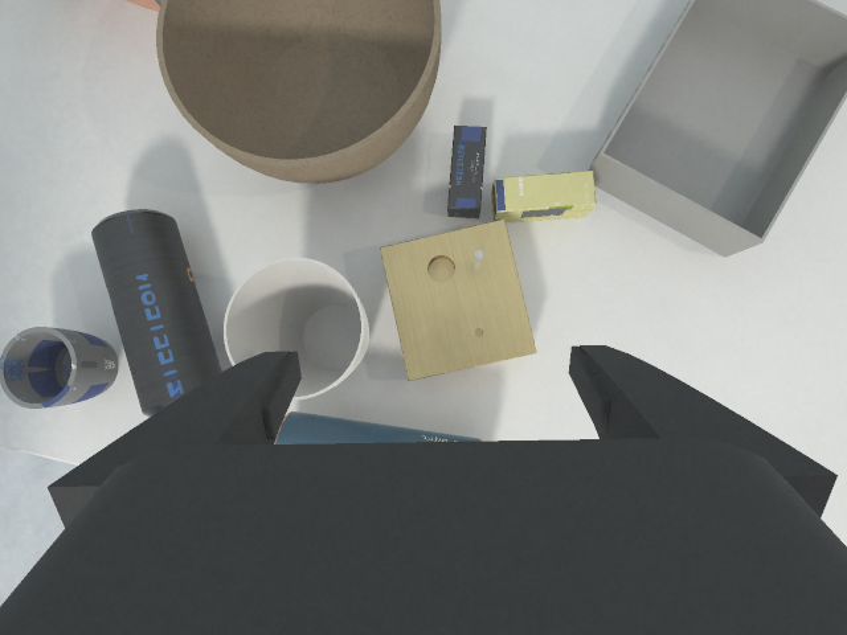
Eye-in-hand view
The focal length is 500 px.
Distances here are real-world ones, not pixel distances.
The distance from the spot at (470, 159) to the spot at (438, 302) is 10.4 centimetres.
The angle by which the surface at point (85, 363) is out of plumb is 1 deg.
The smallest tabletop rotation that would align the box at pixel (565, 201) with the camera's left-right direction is 3 deg.
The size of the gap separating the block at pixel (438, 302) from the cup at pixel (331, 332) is 1.8 centimetres.
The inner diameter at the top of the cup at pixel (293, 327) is 7.3 centimetres.
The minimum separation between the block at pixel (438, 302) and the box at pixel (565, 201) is 0.6 centimetres.
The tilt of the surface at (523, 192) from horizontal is 0 deg.
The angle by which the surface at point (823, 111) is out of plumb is 0 deg.
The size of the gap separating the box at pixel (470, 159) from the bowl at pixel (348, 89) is 2.6 centimetres.
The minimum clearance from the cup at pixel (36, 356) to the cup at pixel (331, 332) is 12.5 centimetres.
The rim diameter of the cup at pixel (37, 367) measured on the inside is 4.6 centimetres.
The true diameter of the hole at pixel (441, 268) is 1.8 centimetres.
